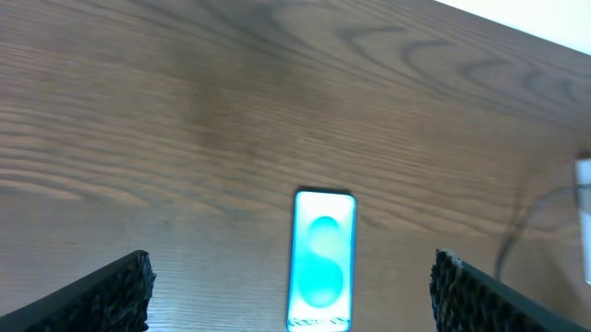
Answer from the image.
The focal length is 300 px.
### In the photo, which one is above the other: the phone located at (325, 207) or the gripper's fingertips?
the phone located at (325, 207)

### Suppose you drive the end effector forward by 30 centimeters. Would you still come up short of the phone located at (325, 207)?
no

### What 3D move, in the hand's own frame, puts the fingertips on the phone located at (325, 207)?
right 3.2 centimeters; down 12.5 centimeters; forward 22.3 centimeters

